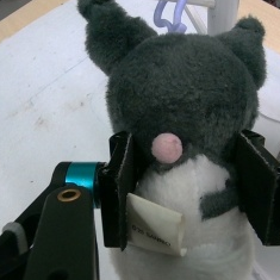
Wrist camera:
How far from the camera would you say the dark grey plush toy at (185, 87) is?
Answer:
3.2 inches.
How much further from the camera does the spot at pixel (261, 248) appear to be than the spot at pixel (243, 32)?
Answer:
3.9 inches.
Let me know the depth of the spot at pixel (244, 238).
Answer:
3.4 inches.
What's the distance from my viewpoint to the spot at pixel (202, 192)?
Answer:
3.2 inches.
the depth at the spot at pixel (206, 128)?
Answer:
3.2 inches.
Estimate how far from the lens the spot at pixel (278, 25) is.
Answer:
12.9 inches.
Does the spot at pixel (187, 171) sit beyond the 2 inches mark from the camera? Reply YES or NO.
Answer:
YES.
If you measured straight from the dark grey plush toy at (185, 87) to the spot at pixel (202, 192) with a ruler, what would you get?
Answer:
1.3 inches.
